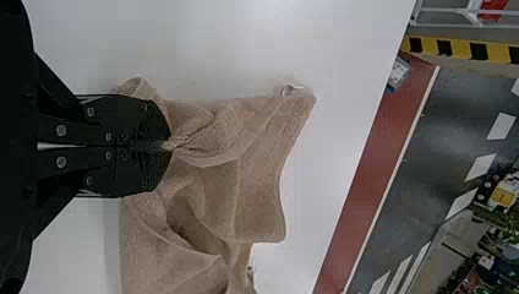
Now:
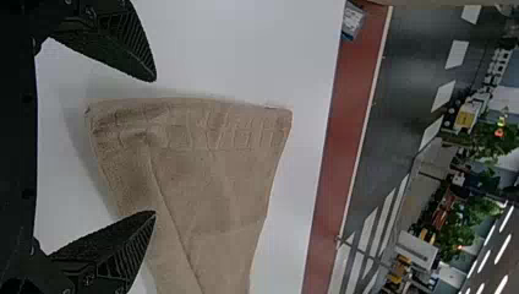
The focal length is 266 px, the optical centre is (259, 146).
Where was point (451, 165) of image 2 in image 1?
[479, 244]
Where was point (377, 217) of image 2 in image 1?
[388, 281]
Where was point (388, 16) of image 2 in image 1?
[433, 76]
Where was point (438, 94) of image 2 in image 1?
[475, 165]
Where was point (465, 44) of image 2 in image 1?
[512, 119]
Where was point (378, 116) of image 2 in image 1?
[407, 175]
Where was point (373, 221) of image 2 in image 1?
[383, 284]
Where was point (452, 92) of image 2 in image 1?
[490, 165]
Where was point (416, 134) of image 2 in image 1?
[445, 201]
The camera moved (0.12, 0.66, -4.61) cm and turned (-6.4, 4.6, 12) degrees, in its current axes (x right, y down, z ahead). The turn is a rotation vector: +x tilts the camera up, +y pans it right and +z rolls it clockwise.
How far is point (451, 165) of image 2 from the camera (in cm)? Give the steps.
In image 1: (479, 244)
Lens distortion: small
Without the rotation = (479, 244) rotated by (6.4, -4.6, -12) degrees = (452, 166)
Disparity in x = 452 - 451 = 1 px, too small to triangulate
Depth by eye ~ 903.0 cm
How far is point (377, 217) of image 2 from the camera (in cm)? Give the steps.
In image 1: (388, 281)
Lens distortion: small
Without the rotation = (388, 281) rotated by (6.4, -4.6, -12) degrees = (378, 217)
Disparity in x = 378 - 377 = 1 px, too small to triangulate
Depth by eye ~ 501.9 cm
